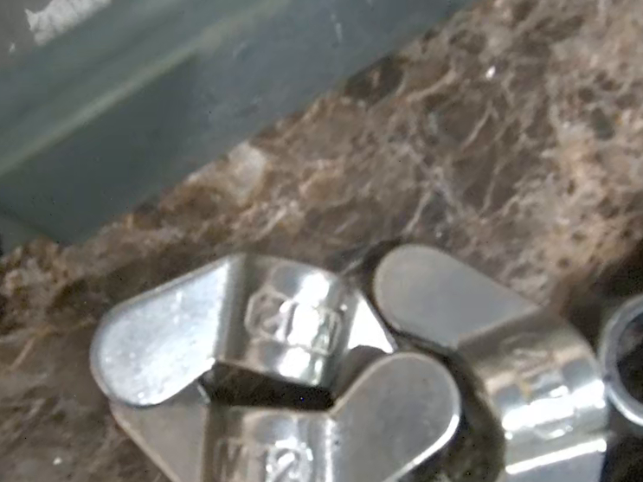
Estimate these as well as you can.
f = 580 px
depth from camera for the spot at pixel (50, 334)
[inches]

3.8 in.

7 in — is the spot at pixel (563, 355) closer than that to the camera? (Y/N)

Y.

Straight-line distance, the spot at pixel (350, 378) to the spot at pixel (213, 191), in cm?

3.9 cm.

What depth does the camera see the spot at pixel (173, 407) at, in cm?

9.0 cm.

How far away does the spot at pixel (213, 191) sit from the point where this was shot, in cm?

10.5 cm.

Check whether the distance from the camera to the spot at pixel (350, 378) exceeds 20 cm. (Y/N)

N.

